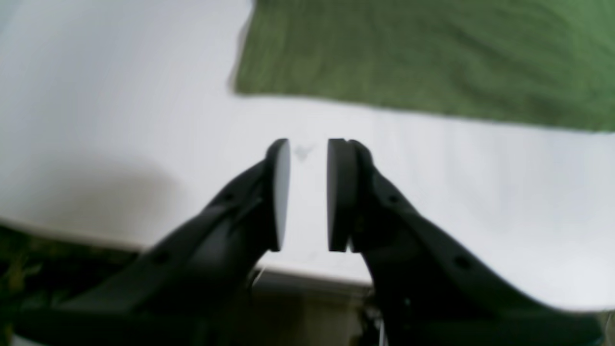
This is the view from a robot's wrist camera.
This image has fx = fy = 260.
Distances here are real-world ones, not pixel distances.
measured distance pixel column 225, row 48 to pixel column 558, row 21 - 13.2 inches
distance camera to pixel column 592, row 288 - 7.3 inches
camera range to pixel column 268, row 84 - 9.4 inches
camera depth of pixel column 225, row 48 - 9.9 inches
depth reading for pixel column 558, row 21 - 10.2 inches
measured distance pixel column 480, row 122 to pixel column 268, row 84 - 7.5 inches
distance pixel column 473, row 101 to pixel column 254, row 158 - 7.8 inches
